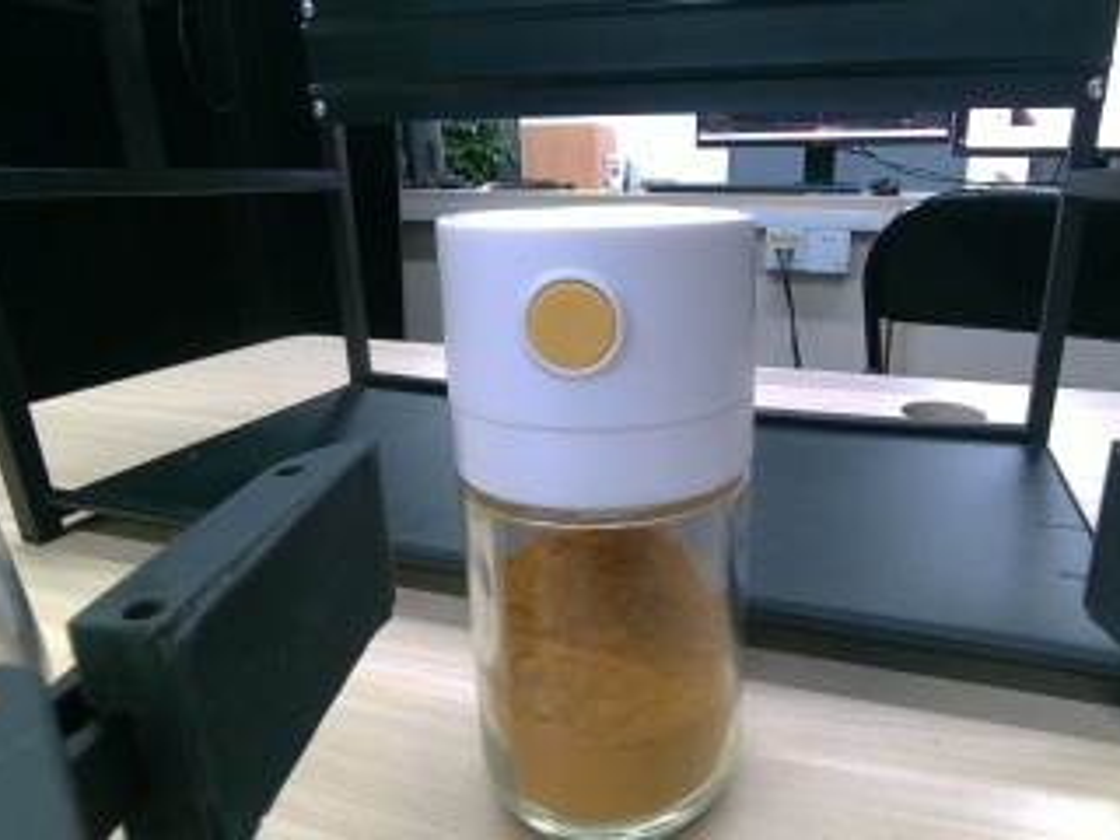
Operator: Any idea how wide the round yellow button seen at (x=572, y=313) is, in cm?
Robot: approximately 1.6 cm
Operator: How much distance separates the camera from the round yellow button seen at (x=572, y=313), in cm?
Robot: approximately 13.4 cm
